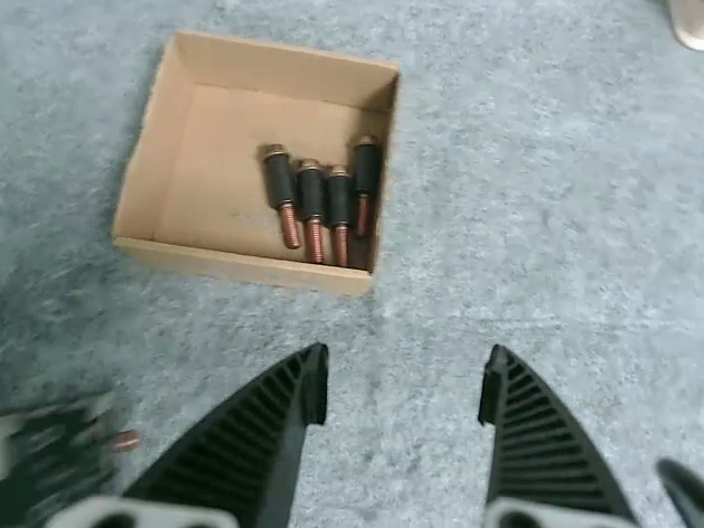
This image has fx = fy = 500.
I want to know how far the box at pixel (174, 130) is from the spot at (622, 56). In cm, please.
36.1

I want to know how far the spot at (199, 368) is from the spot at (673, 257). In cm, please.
34.0

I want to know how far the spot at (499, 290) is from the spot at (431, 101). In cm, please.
15.7

